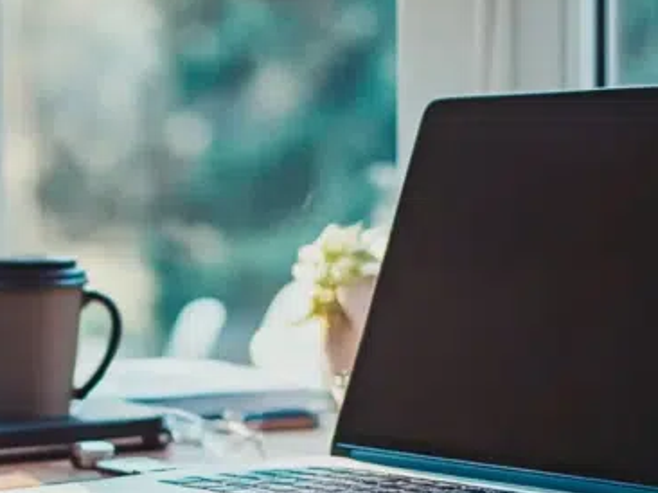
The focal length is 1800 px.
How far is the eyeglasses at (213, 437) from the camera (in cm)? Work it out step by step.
Endpoints: (167, 429), (264, 446)
Actual span: about 7.1 cm
Apparent span = sqrt((264 - 167)^2 + (446 - 429)^2) = 98 px
Distance from the camera = focal length * actual span / apparent span = 1800 * 7.1 / 98 = 130.4 cm
